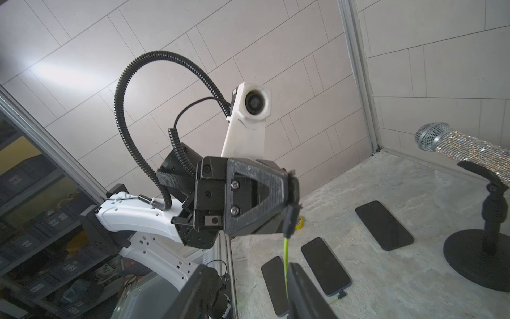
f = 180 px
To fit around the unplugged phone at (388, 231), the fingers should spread 7.7 centimeters.
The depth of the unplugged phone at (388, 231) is 46.8 centimeters.
